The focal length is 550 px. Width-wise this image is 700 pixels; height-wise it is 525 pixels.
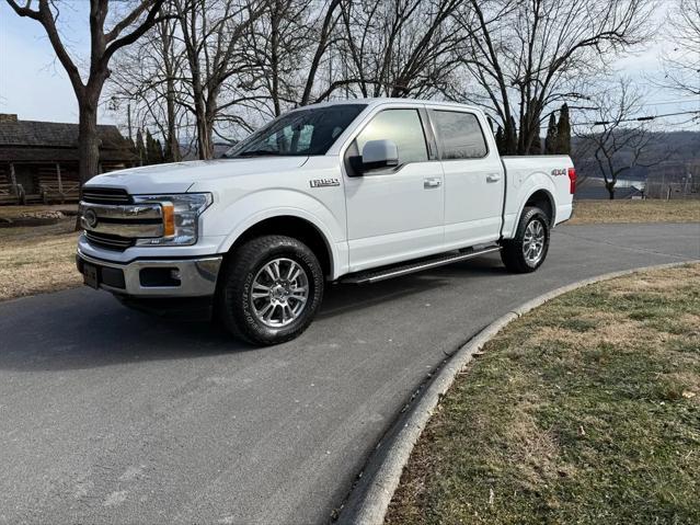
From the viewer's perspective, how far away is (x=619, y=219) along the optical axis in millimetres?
14624

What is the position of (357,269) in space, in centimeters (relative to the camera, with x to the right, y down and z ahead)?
(7, 6, 507)

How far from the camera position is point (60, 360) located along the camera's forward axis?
14.2ft

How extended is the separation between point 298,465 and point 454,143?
4.15m

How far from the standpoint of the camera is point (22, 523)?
240cm

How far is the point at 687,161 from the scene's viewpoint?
1922 inches

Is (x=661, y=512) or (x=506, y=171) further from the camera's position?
(x=506, y=171)

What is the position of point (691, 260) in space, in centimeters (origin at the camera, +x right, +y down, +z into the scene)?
(494, -3, 794)

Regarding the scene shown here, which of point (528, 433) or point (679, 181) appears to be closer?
point (528, 433)

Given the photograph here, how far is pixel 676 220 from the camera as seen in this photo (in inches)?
562

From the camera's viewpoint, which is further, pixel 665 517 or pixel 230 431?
pixel 230 431

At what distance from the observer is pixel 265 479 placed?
2.71 meters

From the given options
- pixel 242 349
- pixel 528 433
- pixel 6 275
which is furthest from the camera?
pixel 6 275

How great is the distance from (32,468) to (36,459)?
83mm

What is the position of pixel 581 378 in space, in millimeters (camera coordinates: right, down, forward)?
(1489, 748, 3541)

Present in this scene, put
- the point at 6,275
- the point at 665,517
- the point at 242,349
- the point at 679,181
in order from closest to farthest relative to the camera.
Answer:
the point at 665,517, the point at 242,349, the point at 6,275, the point at 679,181

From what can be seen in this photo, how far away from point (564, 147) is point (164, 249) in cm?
3347

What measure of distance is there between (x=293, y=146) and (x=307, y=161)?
2.42 feet

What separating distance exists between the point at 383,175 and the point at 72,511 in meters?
3.60

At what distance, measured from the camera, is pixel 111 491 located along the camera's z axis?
2.62 m

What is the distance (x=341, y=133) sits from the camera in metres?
5.01

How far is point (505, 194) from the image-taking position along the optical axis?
21.5 ft

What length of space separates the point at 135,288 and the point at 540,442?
2.98 metres
